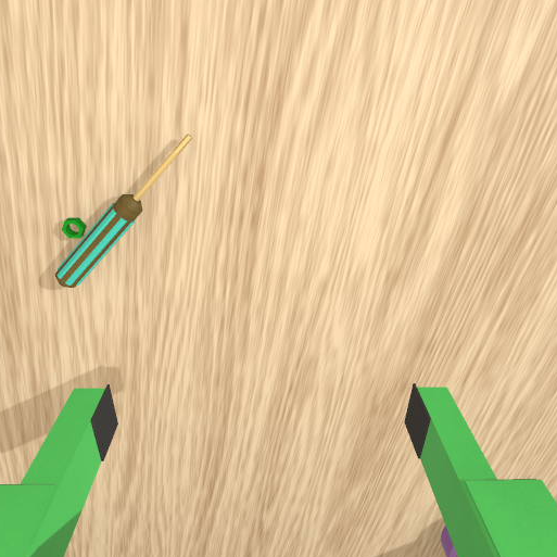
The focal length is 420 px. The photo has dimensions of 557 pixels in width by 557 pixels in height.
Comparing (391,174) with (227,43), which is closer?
(227,43)

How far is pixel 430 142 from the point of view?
20.7cm

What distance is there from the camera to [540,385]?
0.938 ft

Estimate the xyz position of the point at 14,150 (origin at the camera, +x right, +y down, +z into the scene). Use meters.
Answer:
(-0.127, -0.061, 0.199)

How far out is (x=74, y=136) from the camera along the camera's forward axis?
0.197 m

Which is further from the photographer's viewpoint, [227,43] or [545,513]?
[227,43]

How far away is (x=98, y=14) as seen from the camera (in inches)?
6.91

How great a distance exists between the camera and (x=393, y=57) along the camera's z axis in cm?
18.9

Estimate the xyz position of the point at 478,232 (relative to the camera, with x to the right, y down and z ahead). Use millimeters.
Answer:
(110, -25, 231)

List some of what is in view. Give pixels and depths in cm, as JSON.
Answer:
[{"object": "screwdriver", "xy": [109, 229], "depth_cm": 20.6}, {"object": "nut", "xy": [70, 231], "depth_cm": 21.6}]

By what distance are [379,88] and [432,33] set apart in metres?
0.031

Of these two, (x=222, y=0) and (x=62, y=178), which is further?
(x=62, y=178)

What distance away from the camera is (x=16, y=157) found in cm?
20.0

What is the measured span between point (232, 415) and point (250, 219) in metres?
0.141

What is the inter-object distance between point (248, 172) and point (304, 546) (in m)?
0.322

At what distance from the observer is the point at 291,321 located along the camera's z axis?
0.252 m

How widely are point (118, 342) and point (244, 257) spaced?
0.313 feet

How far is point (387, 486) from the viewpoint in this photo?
0.328 meters
